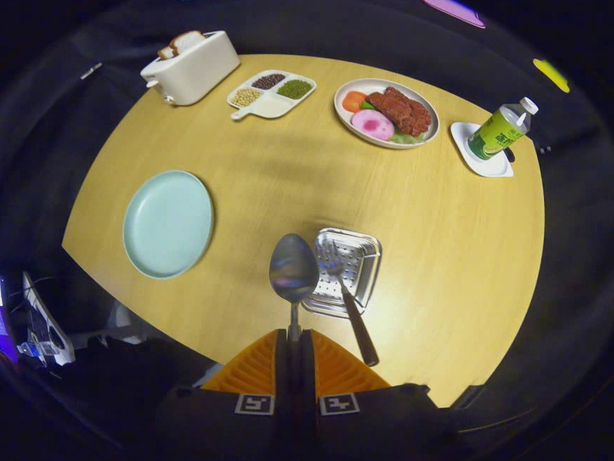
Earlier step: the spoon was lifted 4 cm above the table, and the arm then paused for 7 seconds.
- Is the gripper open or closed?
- The gripper is closed, holding the handle of a spoon.
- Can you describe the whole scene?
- A light wooden table is seen from above, with a white toaster holding bread, a divided dish of small grains or beans, a plate of food, a bottle on a white dish and an empty pale-green plate. Near the middle is a shiny metal tray with holes and a dark-handled utensil resting on it. At the bottom, a gripper with orange fingers holds a spoon.
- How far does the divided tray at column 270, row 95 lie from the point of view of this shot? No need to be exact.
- 40 cm
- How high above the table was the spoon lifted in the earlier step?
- The spoon was lifted 4 cm above the table.
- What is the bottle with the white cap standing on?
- The bottle is standing on a small white dish.
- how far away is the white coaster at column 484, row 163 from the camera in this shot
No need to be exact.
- 32 cm
